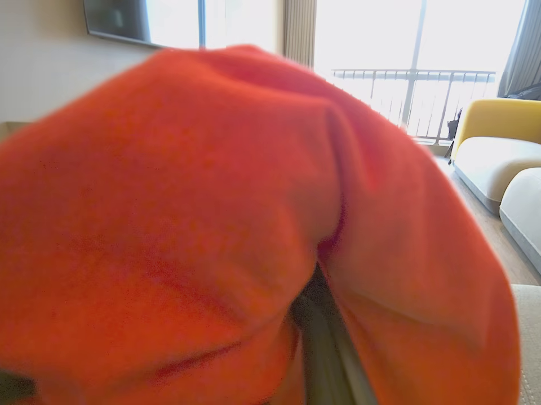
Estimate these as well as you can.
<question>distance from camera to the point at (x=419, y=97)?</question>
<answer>3.38 m.</answer>
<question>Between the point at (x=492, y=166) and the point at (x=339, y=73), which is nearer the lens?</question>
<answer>The point at (x=492, y=166).</answer>
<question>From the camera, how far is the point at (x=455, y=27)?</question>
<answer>3.06 m.</answer>
